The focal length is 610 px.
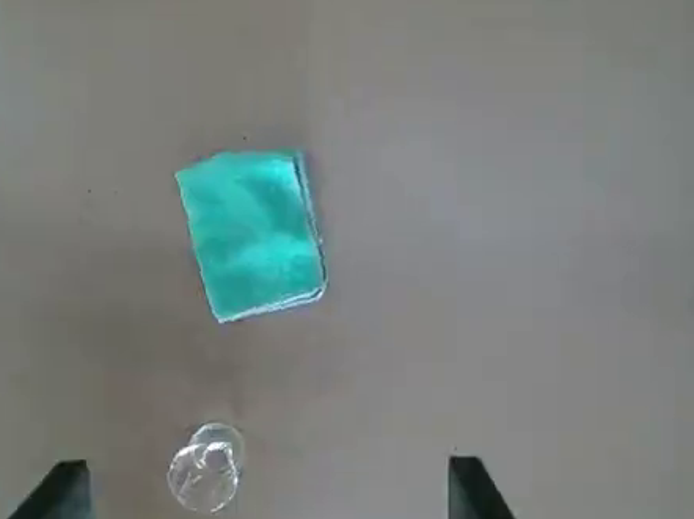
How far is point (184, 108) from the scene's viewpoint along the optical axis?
559mm

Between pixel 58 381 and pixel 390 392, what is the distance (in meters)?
0.320

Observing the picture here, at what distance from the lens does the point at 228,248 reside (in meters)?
0.553

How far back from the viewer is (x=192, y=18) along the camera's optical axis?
55.3cm

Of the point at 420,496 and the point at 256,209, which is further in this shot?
the point at 420,496

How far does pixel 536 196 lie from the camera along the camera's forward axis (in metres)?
0.571

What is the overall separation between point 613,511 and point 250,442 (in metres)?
0.350

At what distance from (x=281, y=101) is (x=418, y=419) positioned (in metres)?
0.326

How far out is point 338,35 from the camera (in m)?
0.557

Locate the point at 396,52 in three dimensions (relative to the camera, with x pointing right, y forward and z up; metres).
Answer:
(0.045, 0.559, 0.191)

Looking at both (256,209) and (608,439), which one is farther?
(608,439)

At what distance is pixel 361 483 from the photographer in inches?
23.06

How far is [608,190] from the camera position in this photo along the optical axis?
1.875 feet

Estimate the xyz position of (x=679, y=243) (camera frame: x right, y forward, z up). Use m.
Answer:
(0.304, 0.576, 0.015)

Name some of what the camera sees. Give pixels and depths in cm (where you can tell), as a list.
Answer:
- folded green cloth (252, 235): 55.2 cm
- small clear beaker (208, 469)

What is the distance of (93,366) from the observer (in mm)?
573

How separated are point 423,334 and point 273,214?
0.179 metres
